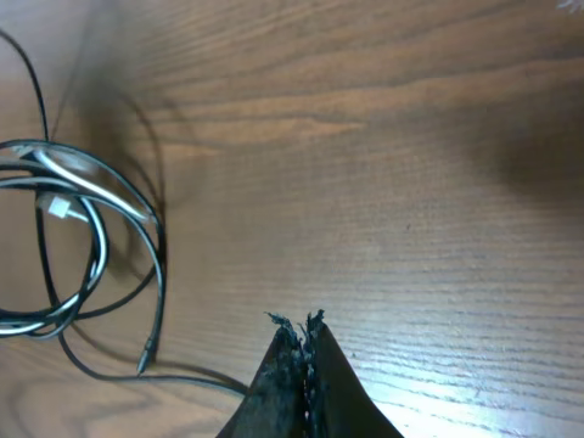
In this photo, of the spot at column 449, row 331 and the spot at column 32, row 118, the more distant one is the spot at column 32, row 118.
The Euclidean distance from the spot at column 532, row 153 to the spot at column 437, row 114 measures 4.9 cm.
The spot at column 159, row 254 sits 29.6 cm from the camera.
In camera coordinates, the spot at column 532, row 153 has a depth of 18.4 cm.
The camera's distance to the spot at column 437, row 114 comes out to 20.5 cm.
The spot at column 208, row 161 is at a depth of 28.0 cm.
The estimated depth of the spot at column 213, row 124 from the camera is 28.0 cm.
